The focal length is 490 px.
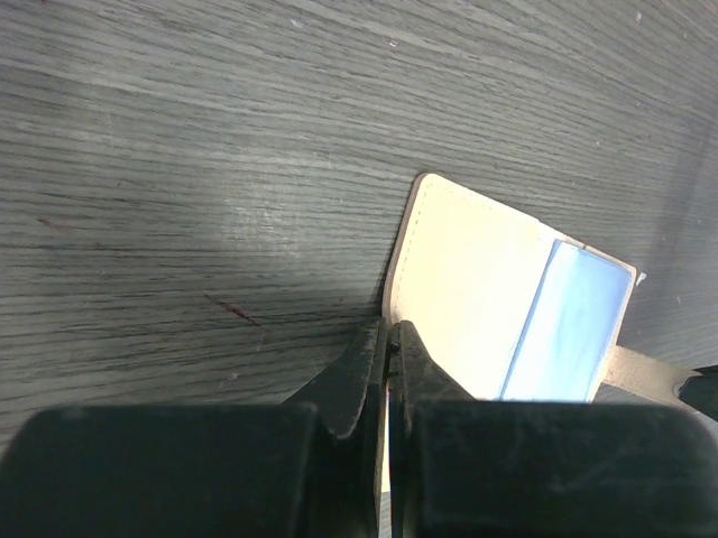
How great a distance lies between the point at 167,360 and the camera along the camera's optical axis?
0.374 ft

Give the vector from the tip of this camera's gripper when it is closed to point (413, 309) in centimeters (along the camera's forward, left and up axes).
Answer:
(0.1, -1.0, 0.6)

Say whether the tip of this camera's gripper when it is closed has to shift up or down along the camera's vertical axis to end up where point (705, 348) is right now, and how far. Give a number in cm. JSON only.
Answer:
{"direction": "down", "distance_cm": 3.9}

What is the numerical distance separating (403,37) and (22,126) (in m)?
0.09

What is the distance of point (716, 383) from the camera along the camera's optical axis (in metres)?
0.21

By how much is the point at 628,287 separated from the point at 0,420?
24.3 centimetres

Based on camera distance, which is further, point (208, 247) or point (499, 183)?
point (499, 183)

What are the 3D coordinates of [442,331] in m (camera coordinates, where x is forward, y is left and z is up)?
(0.161, -0.028, -0.021)

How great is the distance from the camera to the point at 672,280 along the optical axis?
10.45 inches

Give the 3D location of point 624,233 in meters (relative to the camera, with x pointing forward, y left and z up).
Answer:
(0.219, -0.124, 0.017)

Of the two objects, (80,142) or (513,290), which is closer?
(80,142)

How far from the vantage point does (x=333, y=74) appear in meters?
0.12

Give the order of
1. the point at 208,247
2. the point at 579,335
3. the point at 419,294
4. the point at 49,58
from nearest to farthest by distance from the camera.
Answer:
the point at 49,58 < the point at 208,247 < the point at 419,294 < the point at 579,335

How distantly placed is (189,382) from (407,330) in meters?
0.06

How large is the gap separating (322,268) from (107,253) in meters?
0.05

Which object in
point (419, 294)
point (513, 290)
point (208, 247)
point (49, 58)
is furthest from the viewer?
point (513, 290)

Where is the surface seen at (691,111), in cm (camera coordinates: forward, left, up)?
(22.8, -16.5, 7.8)

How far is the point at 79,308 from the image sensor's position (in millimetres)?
101

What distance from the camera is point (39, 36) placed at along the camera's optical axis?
0.09m

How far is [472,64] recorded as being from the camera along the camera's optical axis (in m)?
0.14

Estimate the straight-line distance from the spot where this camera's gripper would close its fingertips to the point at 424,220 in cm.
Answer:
3.6

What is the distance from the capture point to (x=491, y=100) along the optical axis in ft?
0.49

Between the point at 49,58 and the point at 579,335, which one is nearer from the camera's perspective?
the point at 49,58

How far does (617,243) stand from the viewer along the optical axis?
0.22 m

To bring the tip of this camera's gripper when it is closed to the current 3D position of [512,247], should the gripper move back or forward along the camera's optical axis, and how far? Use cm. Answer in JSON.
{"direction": "forward", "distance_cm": 2.1}

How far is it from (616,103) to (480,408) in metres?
0.20

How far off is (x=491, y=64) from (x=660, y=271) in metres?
0.18
